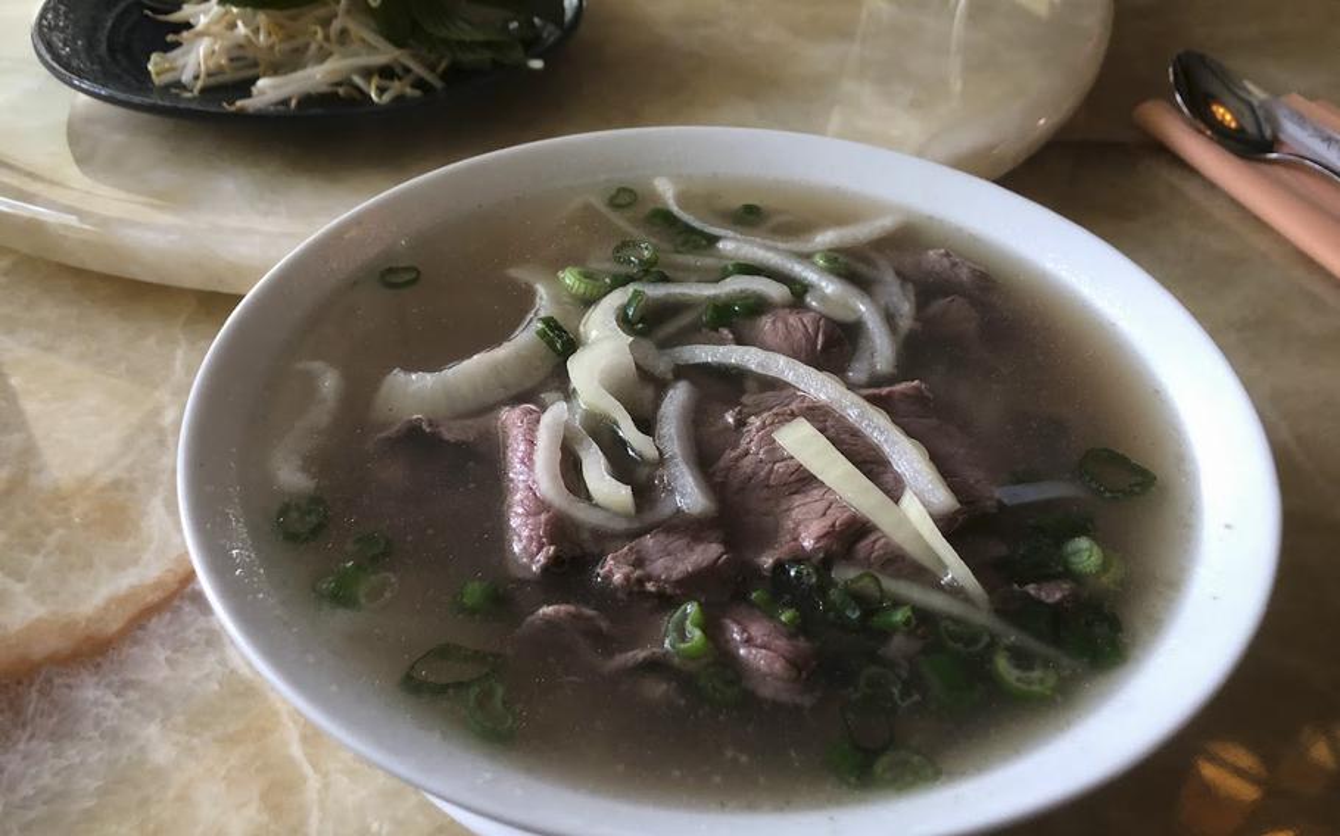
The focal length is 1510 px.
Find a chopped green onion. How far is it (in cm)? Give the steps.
Position in the image: (448, 668)
Opposite edges: (401, 680), (501, 657)
Size in pixels = sqrt((501 - 401)^2 + (680 - 657)^2) = 103 px
Real size ≈ 1.7 cm
Distance = focal length * real size / size in pixels = 1510 * 1.7 / 103 = 24.9 cm
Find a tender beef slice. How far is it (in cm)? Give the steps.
Position in the image: (787, 486)
Opposite edges: (770, 567), (801, 395)
Size in pixels = sqrt((801 - 770)^2 + (567 - 395)^2) = 175 px
Real size ≈ 3.2 cm
Distance = focal length * real size / size in pixels = 1510 * 3.2 / 175 = 27.6 cm
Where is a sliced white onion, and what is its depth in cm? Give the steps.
Position in the image: (841, 405)
Opposite edges: (679, 346), (956, 499)
Size in pixels = sqrt((956 - 679)^2 + (499 - 346)^2) = 316 px
Real size ≈ 6.0 cm
Distance = focal length * real size / size in pixels = 1510 * 6.0 / 316 = 28.7 cm
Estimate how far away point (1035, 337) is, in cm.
32.0
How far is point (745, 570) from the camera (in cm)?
26.6
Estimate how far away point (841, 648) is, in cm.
25.6
